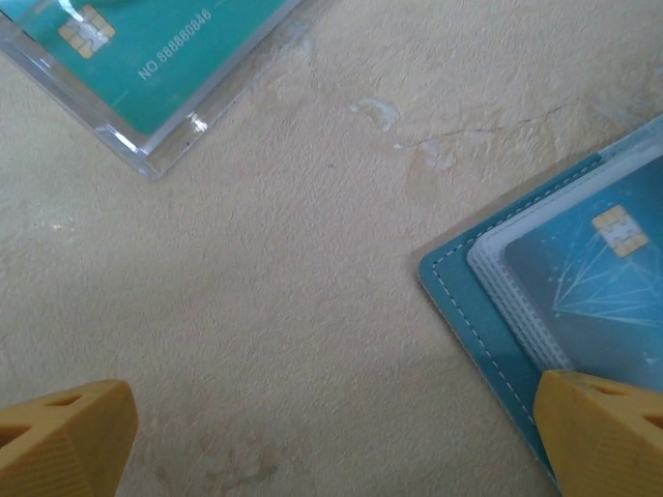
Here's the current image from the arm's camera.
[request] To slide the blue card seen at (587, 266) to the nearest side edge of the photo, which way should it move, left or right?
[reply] right
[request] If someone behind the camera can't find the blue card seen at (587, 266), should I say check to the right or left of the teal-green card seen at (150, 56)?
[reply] right
